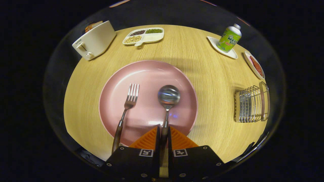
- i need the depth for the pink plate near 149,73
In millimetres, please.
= 188
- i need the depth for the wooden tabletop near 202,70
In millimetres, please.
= 203
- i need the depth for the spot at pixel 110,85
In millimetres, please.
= 166
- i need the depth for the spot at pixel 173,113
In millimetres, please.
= 164
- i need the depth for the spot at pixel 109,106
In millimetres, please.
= 164
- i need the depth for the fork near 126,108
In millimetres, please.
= 165
